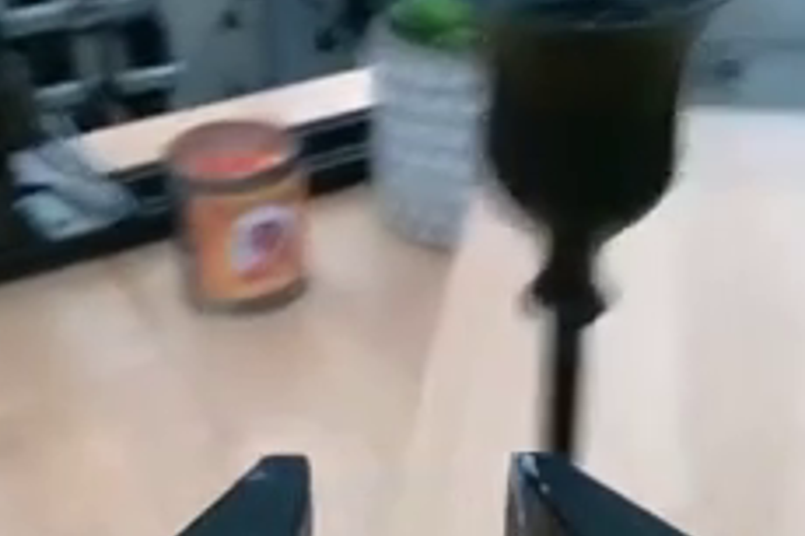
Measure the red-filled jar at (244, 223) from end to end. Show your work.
Physical size ≈ 11.2 cm
Edges: (228, 120), (258, 310)
Size in the image = √((258 − 228)² + (310 − 120)²) = 192 px
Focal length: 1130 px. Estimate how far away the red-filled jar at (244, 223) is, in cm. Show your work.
Distance from the camera = focal length × physical size ÷ size in the image = 1130 × 11.2 ÷ 192 = 65.9 cm
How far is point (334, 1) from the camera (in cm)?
299.0
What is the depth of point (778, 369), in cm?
33.7
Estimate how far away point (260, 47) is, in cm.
320.8
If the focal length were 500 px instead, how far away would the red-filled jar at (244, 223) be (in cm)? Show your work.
Distance from the camera = focal length × physical size ÷ size in the image = 500 × 11.2 ÷ 192 = 29.2 cm
